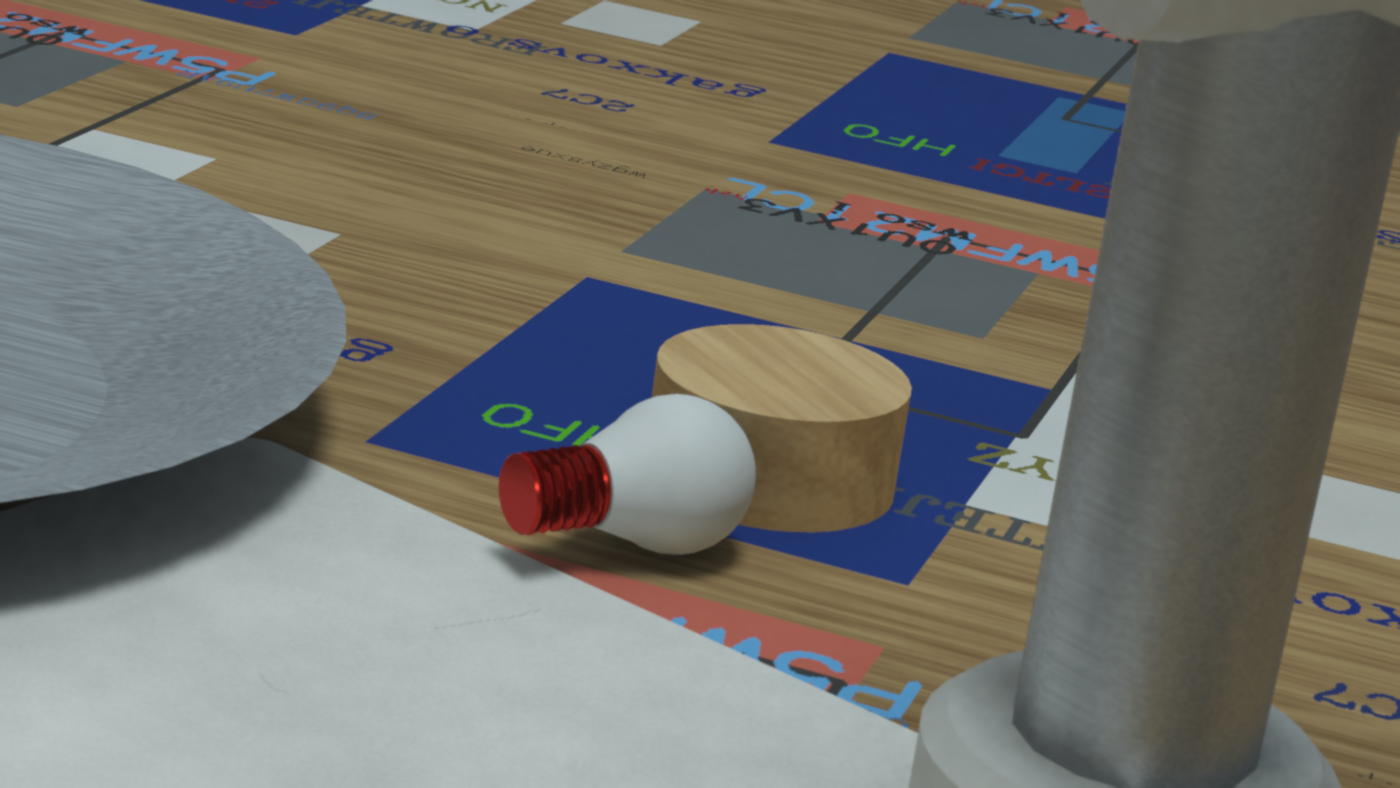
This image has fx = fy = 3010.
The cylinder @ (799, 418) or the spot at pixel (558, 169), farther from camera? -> The spot at pixel (558, 169)
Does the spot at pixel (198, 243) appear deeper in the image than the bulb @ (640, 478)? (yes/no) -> Yes
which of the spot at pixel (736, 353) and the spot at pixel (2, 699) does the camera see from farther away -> The spot at pixel (736, 353)
